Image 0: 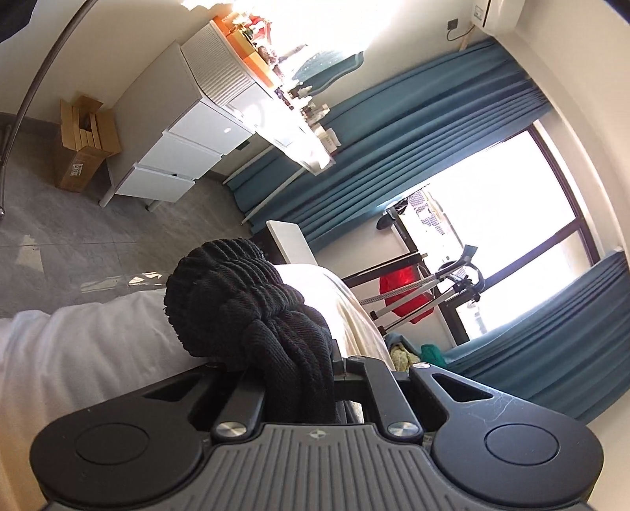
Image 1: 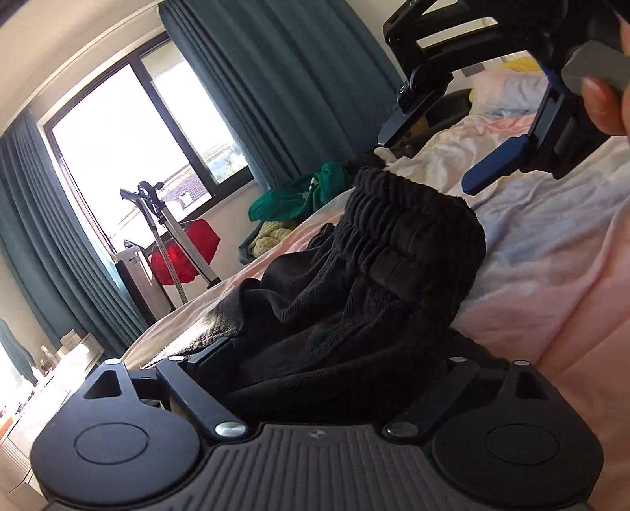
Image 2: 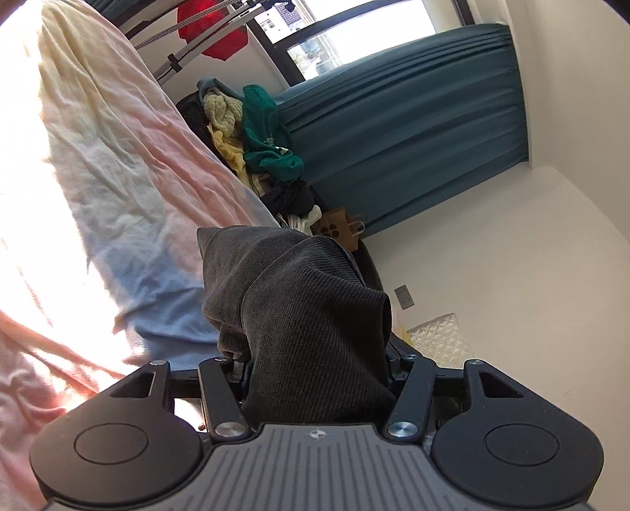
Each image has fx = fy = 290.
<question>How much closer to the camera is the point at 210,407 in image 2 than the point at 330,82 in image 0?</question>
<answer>1.38 meters</answer>
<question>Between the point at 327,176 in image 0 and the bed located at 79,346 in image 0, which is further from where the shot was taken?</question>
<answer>the point at 327,176 in image 0</answer>
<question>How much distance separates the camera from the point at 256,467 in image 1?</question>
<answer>0.05 meters</answer>
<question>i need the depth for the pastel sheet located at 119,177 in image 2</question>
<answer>0.33 meters</answer>
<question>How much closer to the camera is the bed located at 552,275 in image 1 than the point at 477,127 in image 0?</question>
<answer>1.45 meters</answer>
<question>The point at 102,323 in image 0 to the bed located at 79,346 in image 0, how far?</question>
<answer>0.04 meters</answer>
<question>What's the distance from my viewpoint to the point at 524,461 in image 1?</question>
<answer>0.04 meters</answer>
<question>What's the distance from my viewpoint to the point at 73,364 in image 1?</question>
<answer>1.16 meters</answer>
